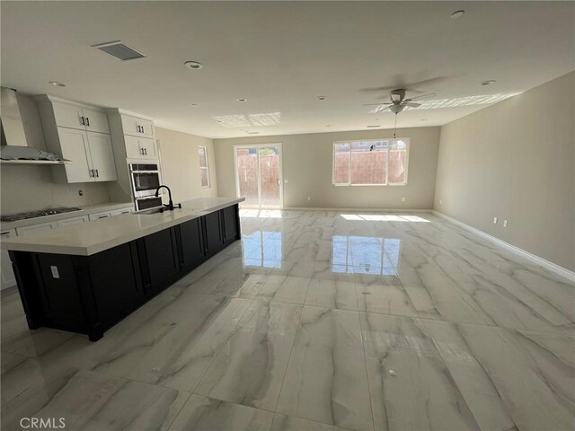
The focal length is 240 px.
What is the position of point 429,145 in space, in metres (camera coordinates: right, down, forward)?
(4.26, -2.09, 7.08)

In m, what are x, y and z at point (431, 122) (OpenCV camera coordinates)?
(3.88, -2.50, 6.33)

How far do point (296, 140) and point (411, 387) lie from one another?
24.0 feet

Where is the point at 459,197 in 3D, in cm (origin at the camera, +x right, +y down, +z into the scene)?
(424, -45, 580)

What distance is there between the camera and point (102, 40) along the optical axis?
207cm

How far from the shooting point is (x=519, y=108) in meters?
3.86

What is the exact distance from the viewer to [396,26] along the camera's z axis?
196cm

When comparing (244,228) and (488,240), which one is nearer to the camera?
(488,240)

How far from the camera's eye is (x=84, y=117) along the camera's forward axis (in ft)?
13.0

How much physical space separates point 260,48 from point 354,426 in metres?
3.04

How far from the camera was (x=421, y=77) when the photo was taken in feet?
10.1

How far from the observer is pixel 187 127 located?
20.2 feet

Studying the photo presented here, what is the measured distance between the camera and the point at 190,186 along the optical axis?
7.25 metres

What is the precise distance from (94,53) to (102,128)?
2.53 metres

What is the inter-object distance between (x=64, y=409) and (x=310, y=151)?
7.53 meters

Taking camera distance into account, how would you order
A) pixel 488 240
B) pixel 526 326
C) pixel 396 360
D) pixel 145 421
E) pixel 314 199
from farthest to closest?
1. pixel 314 199
2. pixel 488 240
3. pixel 526 326
4. pixel 396 360
5. pixel 145 421

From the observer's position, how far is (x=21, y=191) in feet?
11.1

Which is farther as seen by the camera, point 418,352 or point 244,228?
point 244,228

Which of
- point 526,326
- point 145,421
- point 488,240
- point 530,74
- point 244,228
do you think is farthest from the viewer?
point 244,228

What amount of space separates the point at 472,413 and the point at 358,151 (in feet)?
23.5

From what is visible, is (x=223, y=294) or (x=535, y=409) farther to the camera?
(x=223, y=294)

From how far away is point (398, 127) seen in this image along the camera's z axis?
715cm

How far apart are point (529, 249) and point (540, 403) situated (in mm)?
3239
